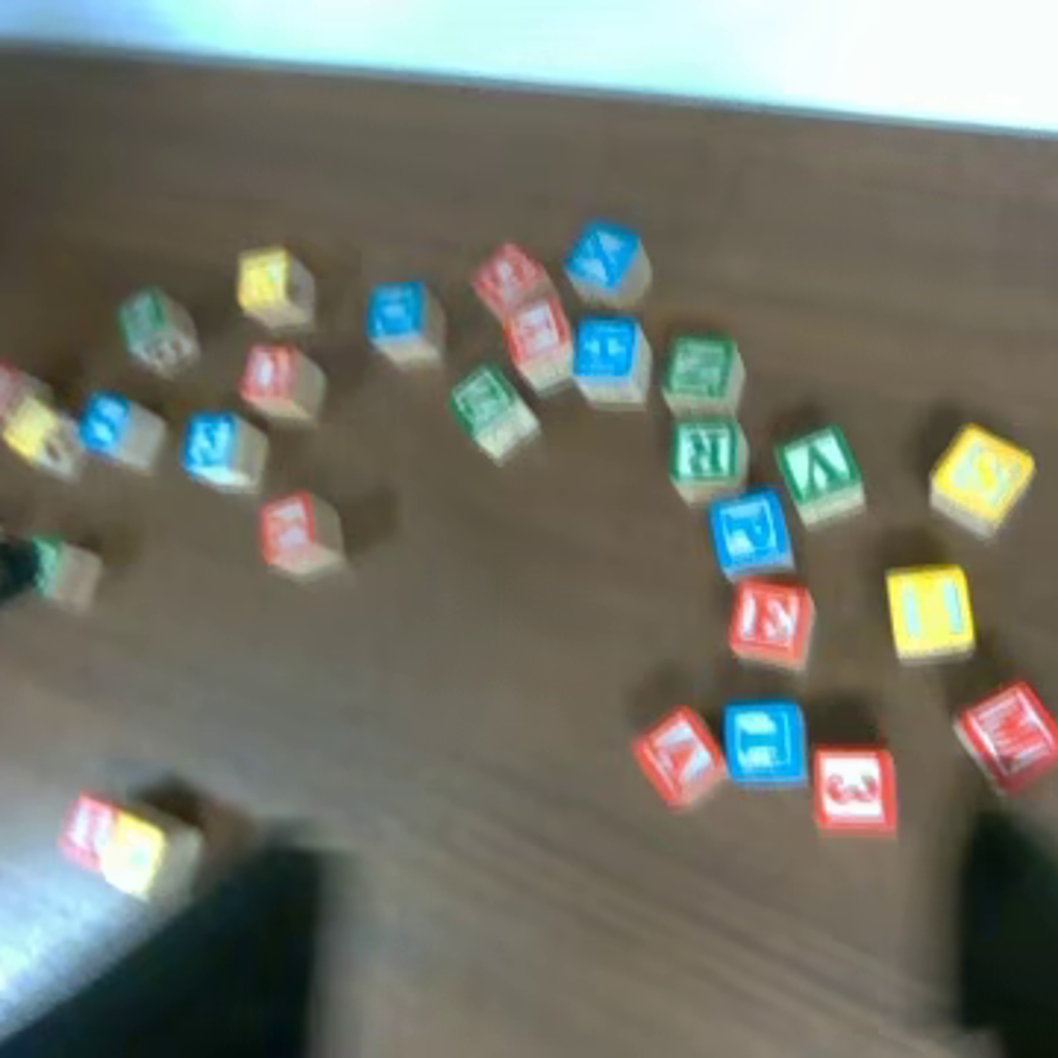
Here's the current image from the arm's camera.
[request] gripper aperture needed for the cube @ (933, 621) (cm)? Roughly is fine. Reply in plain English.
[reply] Side to side, the width of the cube @ (933, 621) is about 3cm.
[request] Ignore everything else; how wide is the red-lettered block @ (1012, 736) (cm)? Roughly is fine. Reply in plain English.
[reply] Edge to edge, the red-lettered block @ (1012, 736) spans 3cm.
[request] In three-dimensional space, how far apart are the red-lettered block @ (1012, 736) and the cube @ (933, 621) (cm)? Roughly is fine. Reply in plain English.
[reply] The distance of the red-lettered block @ (1012, 736) from the cube @ (933, 621) is about 5cm.
